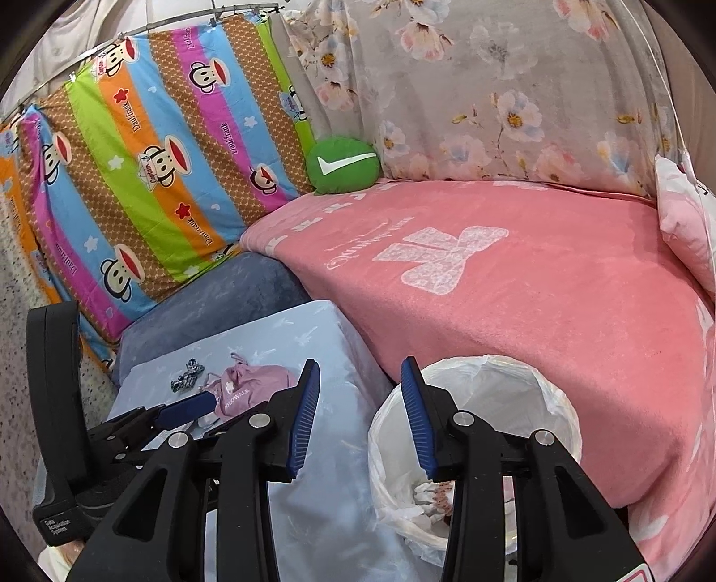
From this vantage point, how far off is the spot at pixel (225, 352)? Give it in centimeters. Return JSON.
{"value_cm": 54.3}
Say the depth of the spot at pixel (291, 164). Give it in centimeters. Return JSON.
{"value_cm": 118.2}
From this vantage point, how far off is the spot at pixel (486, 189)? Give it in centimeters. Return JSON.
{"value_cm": 78.5}
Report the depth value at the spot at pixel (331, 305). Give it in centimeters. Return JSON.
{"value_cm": 59.3}
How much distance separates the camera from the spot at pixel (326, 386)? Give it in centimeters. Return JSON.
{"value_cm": 40.3}
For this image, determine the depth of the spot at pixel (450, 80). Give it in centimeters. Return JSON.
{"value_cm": 66.8}
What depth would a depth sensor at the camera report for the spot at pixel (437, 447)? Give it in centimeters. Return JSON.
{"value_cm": 7.2}
